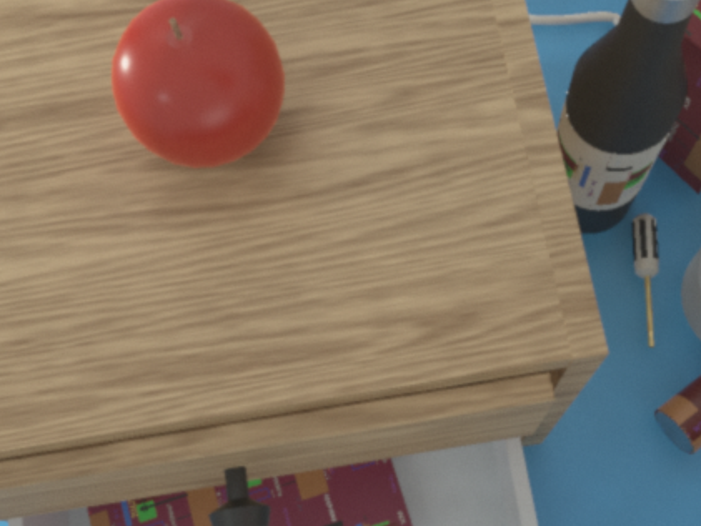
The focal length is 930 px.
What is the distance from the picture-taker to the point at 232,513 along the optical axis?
397 mm

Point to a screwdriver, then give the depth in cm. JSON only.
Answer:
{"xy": [646, 260], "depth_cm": 58.9}

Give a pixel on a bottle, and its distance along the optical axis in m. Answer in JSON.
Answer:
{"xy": [630, 87], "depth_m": 0.463}

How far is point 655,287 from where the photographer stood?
23.56 inches

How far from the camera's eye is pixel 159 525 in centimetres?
54.2

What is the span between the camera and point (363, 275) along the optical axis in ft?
1.249

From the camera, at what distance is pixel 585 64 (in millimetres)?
486

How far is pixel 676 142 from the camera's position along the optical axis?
59.8cm

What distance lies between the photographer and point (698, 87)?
542 mm
